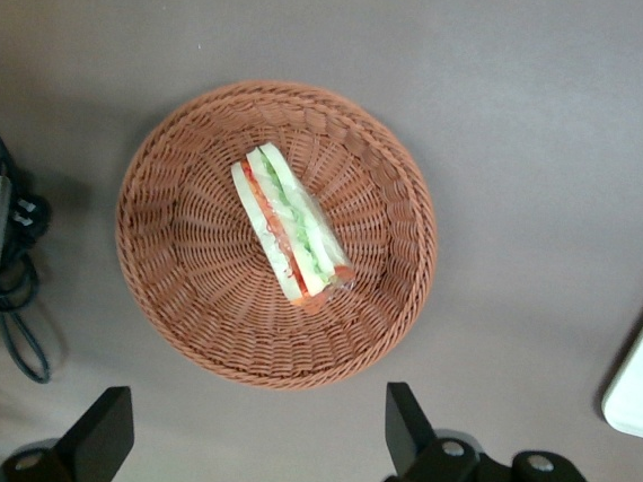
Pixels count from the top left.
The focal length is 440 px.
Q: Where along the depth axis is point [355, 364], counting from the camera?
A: 42.7 cm
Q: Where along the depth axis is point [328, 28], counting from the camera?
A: 38.9 cm
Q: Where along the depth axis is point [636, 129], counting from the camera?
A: 39.8 cm
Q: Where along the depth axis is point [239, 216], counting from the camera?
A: 42.6 cm
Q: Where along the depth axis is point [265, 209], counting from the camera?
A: 36.4 cm
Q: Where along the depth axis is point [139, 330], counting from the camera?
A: 49.5 cm
